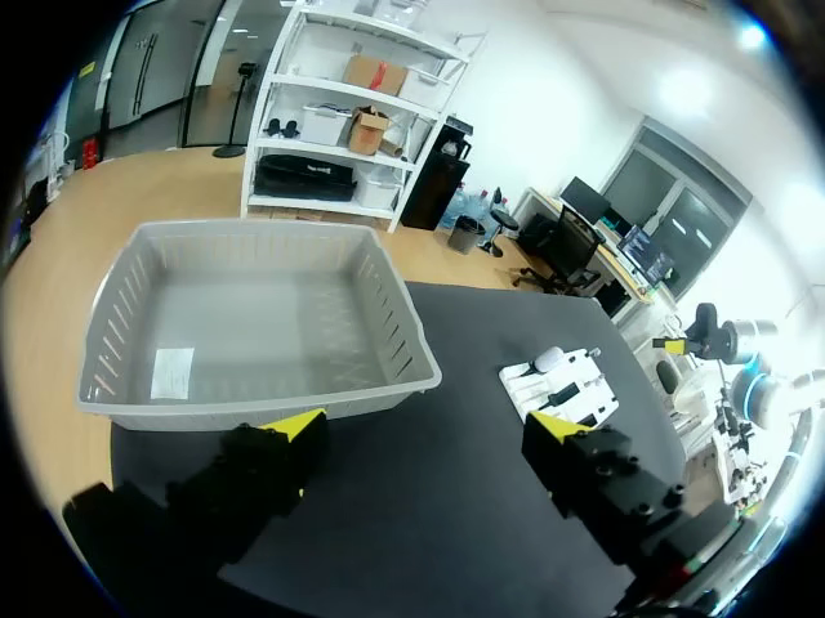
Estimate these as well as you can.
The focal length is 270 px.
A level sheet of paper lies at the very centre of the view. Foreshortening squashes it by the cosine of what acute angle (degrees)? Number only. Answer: 51
